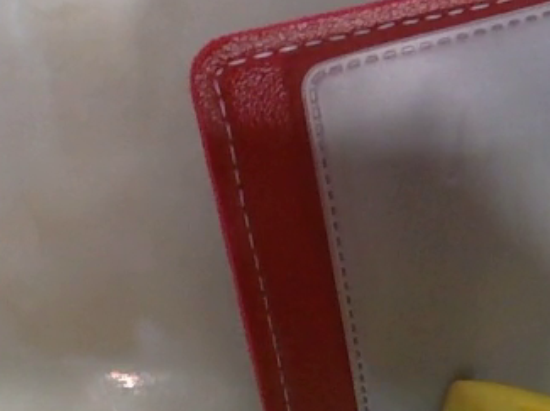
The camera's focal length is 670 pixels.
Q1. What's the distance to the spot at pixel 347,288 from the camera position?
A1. 0.10m

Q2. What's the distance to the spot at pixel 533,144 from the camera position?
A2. 0.09m

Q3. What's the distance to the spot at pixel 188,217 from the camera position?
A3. 0.10m

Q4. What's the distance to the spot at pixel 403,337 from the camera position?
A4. 0.10m

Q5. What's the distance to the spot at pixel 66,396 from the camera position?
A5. 0.10m

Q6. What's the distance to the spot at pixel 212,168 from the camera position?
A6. 0.09m

